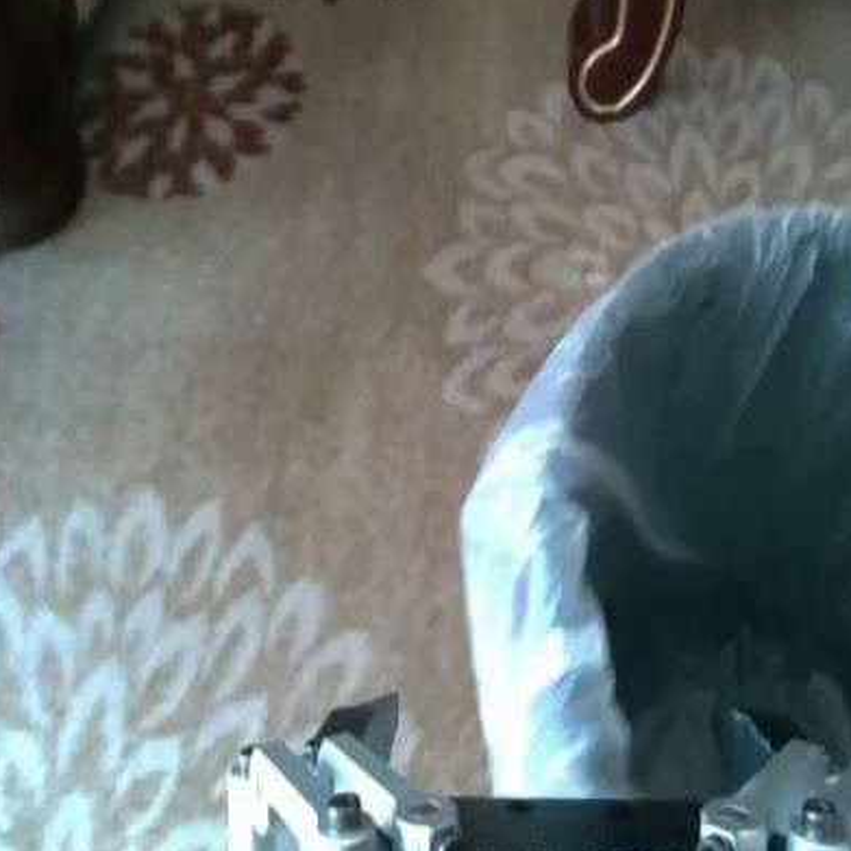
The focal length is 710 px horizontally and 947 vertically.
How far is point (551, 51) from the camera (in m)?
0.725
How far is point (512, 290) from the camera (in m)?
0.603
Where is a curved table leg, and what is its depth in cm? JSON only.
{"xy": [625, 25], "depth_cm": 63.0}
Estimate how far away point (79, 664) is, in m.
0.482
